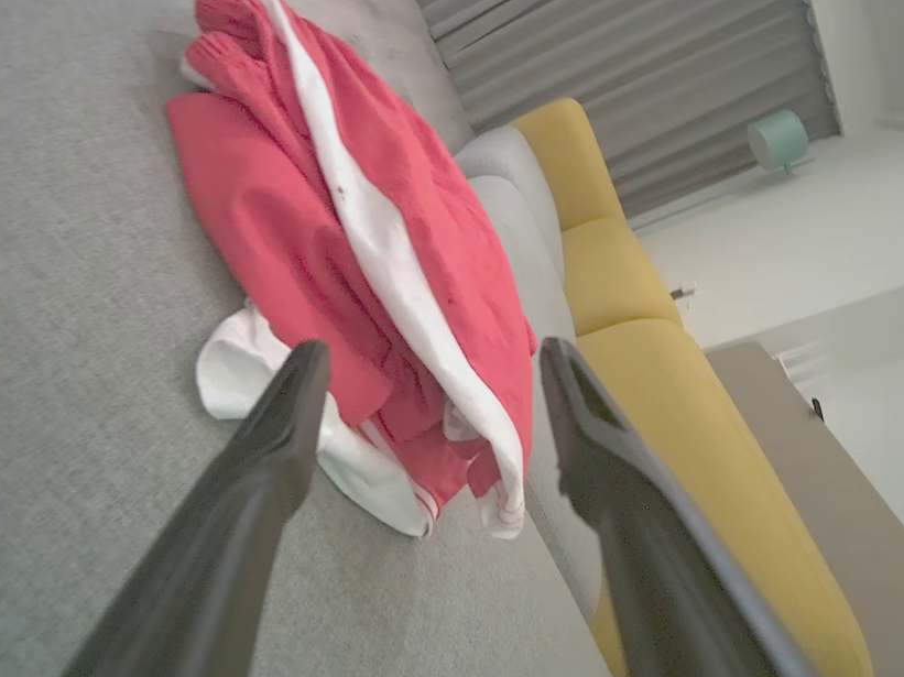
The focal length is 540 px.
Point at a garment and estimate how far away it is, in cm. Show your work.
Pixel: (369, 263)
Edges: (197, 0), (522, 483)
Size in pixels = √((522 − 197)² + (483 − 0)²) = 582 px
True size ≈ 26.2 cm
Depth = focal length × true size ÷ size in pixels = 540 × 26.2 ÷ 582 = 24.3 cm
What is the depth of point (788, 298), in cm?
193.6
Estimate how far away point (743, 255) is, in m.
2.39
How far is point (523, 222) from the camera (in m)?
1.30
